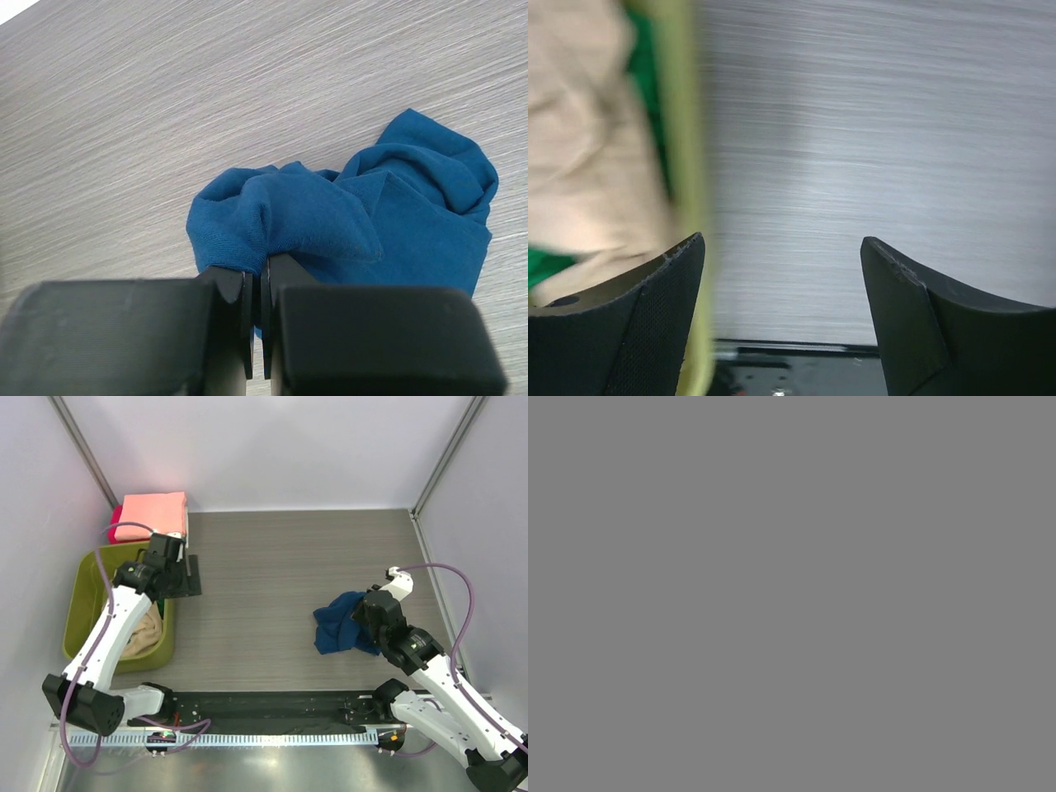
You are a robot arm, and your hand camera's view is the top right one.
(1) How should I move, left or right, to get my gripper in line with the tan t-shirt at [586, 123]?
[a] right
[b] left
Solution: b
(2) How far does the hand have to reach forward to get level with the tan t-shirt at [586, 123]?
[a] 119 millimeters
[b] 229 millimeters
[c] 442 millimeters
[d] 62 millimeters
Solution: a
